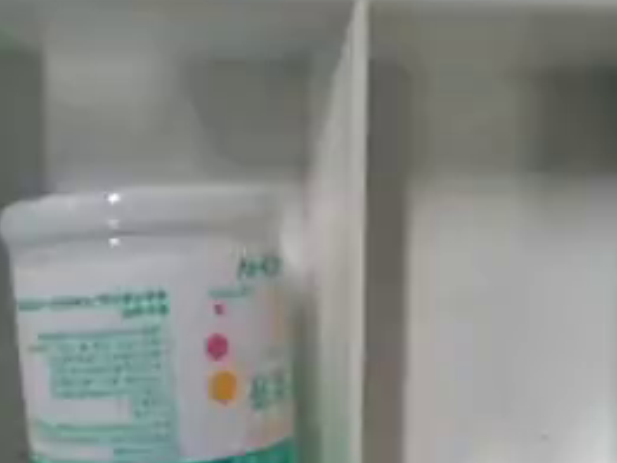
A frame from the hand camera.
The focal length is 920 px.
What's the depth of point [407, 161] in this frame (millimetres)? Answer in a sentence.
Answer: Point [407, 161] lies at roughly 180 millimetres from the camera.
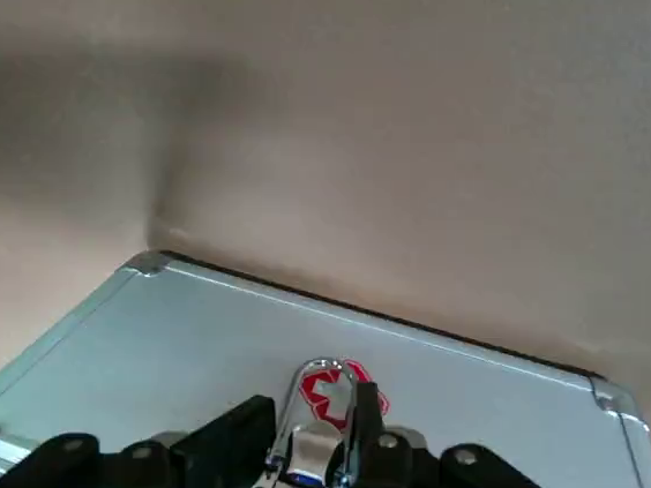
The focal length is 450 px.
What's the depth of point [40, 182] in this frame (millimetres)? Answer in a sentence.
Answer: Point [40, 182] lies at roughly 237 millimetres from the camera.
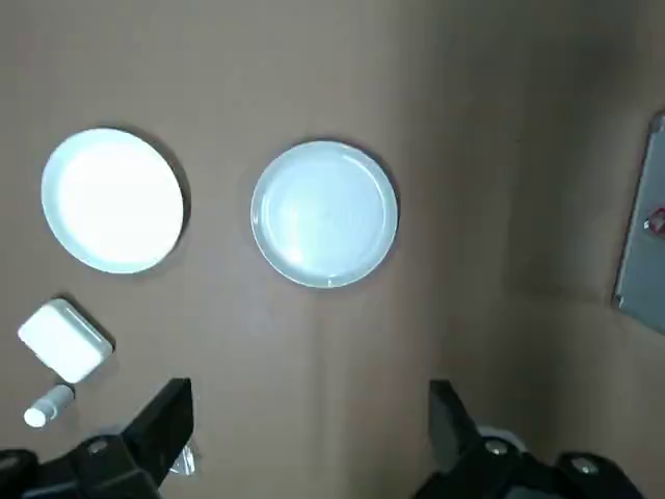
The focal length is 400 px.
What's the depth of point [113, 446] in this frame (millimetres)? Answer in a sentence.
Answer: Point [113, 446] lies at roughly 97 millimetres from the camera.
